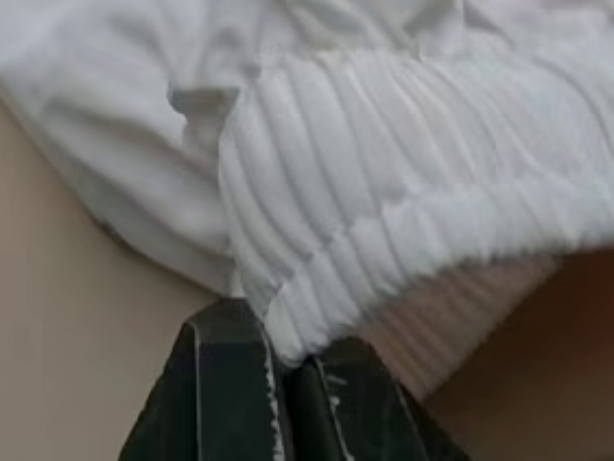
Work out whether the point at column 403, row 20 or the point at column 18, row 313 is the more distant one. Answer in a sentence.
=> That's the point at column 18, row 313.
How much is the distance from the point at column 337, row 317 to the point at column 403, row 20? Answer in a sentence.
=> I'd say 3.5cm.
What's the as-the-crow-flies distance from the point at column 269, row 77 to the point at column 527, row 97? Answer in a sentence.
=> The distance is about 2.4cm.
